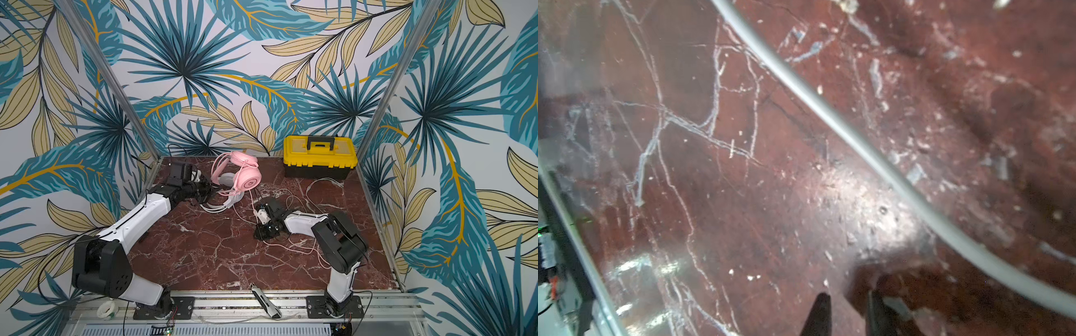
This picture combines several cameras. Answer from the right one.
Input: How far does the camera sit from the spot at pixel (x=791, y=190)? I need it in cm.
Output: 11.7 centimetres
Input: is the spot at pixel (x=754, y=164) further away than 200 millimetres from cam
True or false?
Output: false
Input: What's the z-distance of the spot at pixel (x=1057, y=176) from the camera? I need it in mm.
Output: 58 millimetres
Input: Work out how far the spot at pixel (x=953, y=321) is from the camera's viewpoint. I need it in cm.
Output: 8.0 centimetres
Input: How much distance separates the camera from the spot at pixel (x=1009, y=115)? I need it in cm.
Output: 6.2 centimetres
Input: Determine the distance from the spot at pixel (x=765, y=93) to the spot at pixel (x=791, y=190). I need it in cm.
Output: 4.0 centimetres
